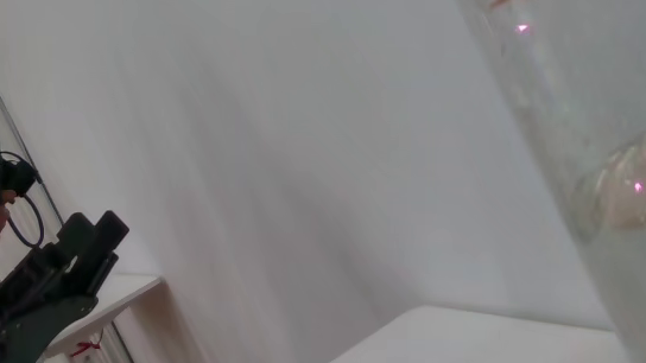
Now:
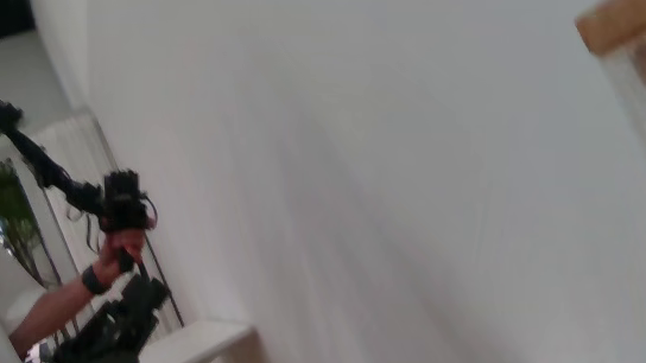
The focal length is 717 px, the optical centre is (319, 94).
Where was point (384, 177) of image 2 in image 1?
[281, 120]
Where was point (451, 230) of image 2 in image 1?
[347, 169]
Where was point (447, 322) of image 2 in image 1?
[346, 258]
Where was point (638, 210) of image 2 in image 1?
[515, 138]
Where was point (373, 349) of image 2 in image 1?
[278, 290]
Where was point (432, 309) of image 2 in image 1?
[332, 246]
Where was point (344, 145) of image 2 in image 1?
[242, 90]
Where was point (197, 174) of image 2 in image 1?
[97, 128]
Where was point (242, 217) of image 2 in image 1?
[145, 169]
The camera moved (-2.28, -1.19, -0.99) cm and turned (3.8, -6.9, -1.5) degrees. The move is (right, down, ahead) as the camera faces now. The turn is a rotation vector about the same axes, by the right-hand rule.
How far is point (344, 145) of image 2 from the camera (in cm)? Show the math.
Match in image 1: (242, 90)
Lens distortion: small
Without the rotation = (242, 90) rotated by (-3.8, 6.9, 1.5) degrees = (328, 137)
Disparity in x = 328 - 344 = -16 px
Pixels from centre = 328 - 319 = 9 px
Depth = (focal length * move right - pixels from centre * move ahead) / disparity = (717 * (-2.28) - 9 * (-0.99)) / (-16) = (-1634.76 - (-8.91)) / (-16) = -1625.85 / (-16) = 101.6 cm
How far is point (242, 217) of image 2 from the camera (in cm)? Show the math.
Match in image 1: (145, 169)
Lens distortion: small
Without the rotation = (145, 169) rotated by (-3.8, 6.9, 1.5) degrees = (231, 212)
Disparity in x = 231 - 242 = -11 px
Pixels from centre = 231 - 319 = -88 px
Depth = (focal length * move right - pixels from centre * move ahead) / disparity = (717 * (-2.28) - (-88) * (-0.99)) / (-11) = (-1634.76 - 87.12) / (-11) = -1721.88 / (-11) = 156.5 cm
